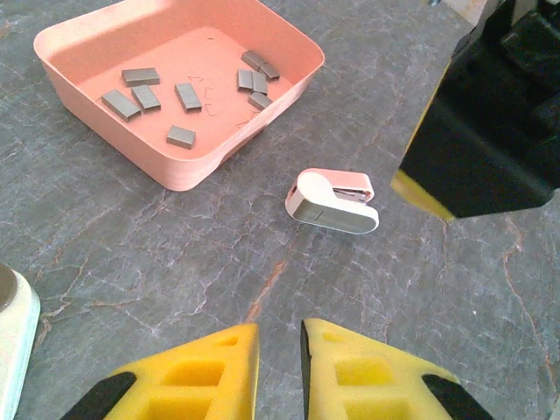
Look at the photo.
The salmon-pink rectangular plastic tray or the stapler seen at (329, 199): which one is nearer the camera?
stapler
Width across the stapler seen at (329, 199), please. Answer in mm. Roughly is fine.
55
